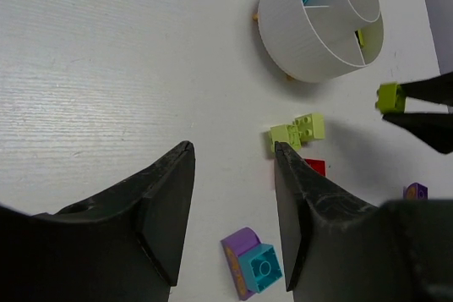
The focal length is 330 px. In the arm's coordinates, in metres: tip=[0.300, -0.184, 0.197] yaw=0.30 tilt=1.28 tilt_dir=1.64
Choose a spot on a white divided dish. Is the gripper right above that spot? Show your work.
White divided dish: at (311, 41)
Spot straight below the gripper: (117, 182)
Offset right in the image ≈ 0.154 m
Offset up in the image ≈ 0.148 m
Image right, in the arm's axes = (cos(yaw), sin(yaw)) = (cos(0.30), sin(0.30)) = (0.955, 0.296)
Image up, in the arm's axes = (-sin(yaw), cos(yaw)) = (-0.296, 0.955)
Move = offset right × image right + offset up × image up = 0.154 × (0.955, 0.296) + 0.148 × (-0.296, 0.955) = (0.103, 0.187) m
Goal = tip + move = (0.300, -0.184) + (0.103, 0.187) = (0.403, 0.003) m
Distance to move = √(0.103² + 0.187²) = 0.213 m
Lined up (within 0.02 m)? 0.213 ≥ 0.02, so no
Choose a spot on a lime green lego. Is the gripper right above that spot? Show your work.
Lime green lego: at (391, 99)
Spot straight below the gripper: (117, 182)
Offset right in the image ≈ 0.257 m
Offset up in the image ≈ 0.100 m
Image right, in the arm's axes = (cos(yaw), sin(yaw)) = (cos(0.30), sin(0.30)) = (0.955, 0.296)
Image up, in the arm's axes = (-sin(yaw), cos(yaw)) = (-0.296, 0.955)
Move = offset right × image right + offset up × image up = 0.257 × (0.955, 0.296) + 0.100 × (-0.296, 0.955) = (0.216, 0.172) m
Goal = tip + move = (0.300, -0.184) + (0.216, 0.172) = (0.516, -0.012) m
Distance to move = √(0.216² + 0.172²) = 0.276 m
Lined up (within 0.02 m)? 0.276 ≥ 0.02, so no
